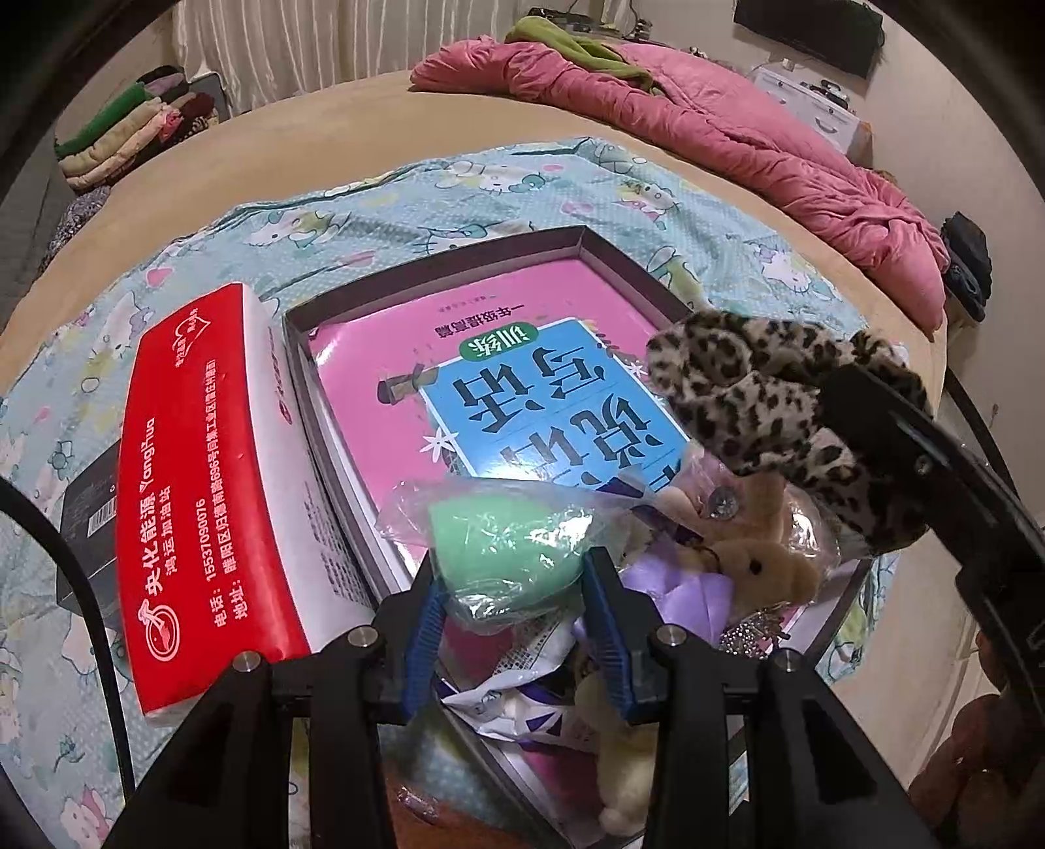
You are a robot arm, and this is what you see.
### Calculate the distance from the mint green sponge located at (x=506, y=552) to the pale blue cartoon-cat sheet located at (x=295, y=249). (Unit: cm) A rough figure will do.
35 cm

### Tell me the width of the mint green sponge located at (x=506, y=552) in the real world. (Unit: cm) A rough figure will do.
4 cm

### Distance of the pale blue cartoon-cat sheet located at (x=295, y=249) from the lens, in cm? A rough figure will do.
29 cm

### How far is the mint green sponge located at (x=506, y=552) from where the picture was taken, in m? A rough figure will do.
0.10 m

